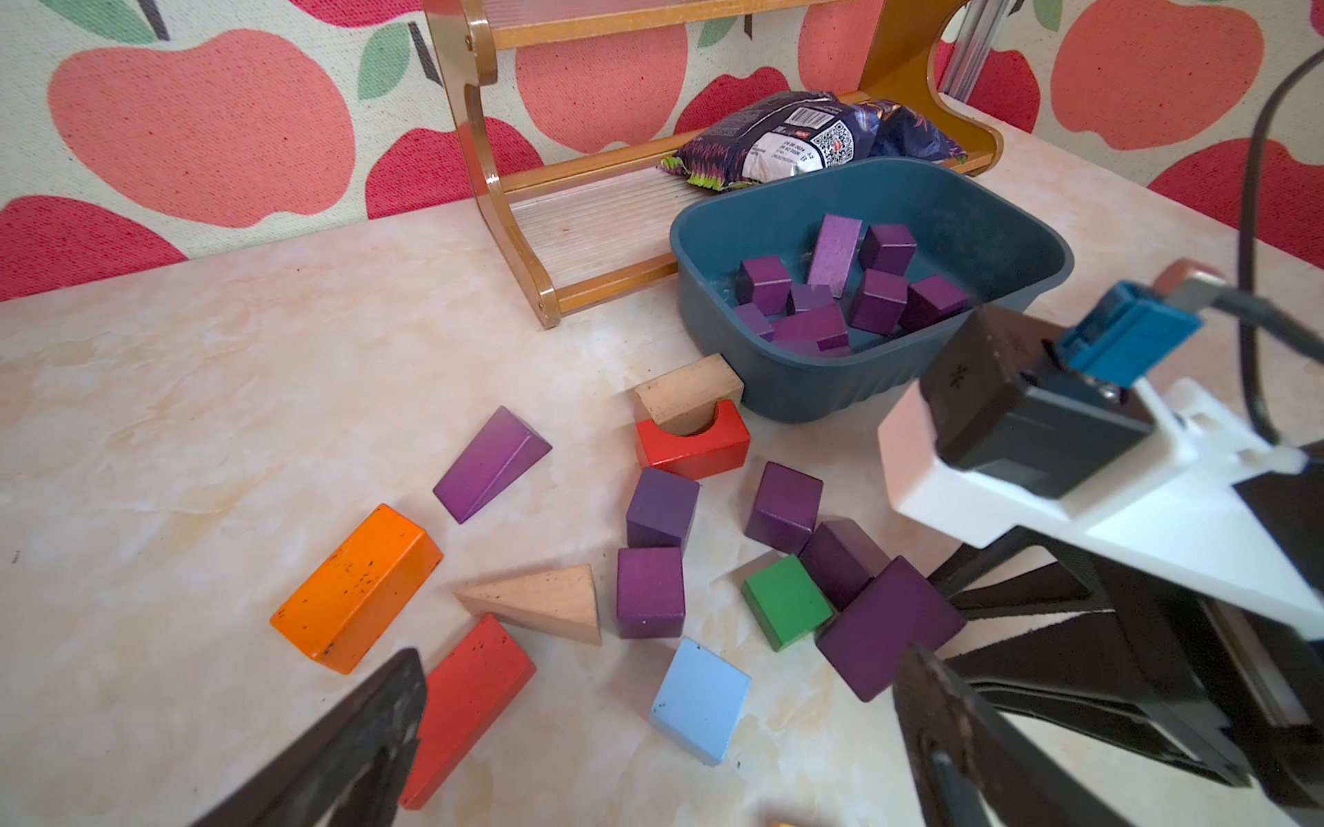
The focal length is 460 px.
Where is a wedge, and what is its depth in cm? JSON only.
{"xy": [491, 462], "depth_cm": 25.4}
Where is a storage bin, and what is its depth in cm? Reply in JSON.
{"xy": [803, 390], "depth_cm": 25.5}
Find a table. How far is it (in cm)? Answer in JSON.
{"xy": [215, 429], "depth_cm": 28.3}
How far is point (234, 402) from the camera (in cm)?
29.6
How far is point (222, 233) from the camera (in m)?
0.416
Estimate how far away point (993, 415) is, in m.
0.097
